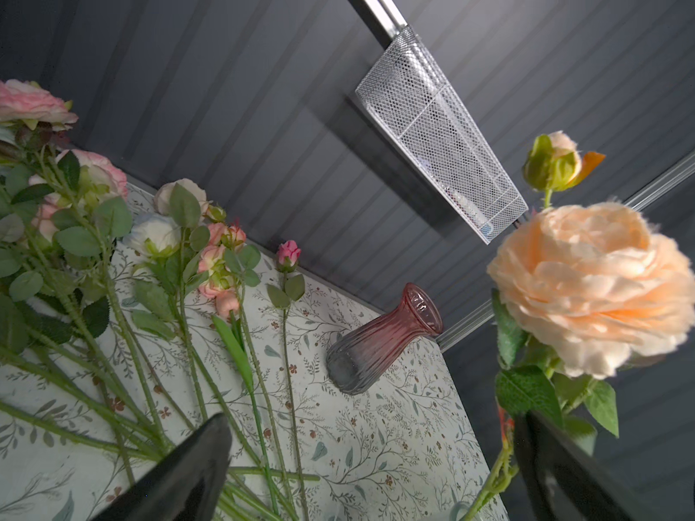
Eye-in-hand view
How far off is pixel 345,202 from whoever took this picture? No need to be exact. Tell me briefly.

Looks like 65 cm.

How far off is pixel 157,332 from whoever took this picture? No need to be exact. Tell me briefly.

Looks like 40 cm.

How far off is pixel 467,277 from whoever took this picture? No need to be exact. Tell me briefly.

Looks like 87 cm.

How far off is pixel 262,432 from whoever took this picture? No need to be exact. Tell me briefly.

Looks like 41 cm.

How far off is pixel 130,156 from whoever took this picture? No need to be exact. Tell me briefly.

Looks like 54 cm.

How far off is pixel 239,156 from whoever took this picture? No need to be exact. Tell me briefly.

Looks like 56 cm.

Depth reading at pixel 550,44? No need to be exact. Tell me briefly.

Looks like 49 cm.

